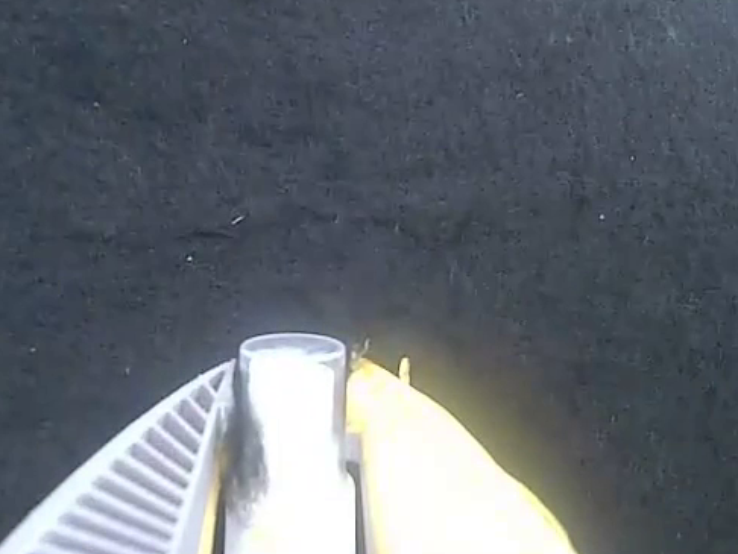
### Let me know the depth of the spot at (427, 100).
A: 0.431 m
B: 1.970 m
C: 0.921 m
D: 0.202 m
D

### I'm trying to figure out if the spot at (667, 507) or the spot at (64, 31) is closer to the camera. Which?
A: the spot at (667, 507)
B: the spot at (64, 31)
B

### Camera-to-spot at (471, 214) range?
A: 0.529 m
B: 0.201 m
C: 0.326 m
B

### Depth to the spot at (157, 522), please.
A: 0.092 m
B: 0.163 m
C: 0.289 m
A

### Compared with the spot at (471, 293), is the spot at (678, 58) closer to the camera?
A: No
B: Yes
A

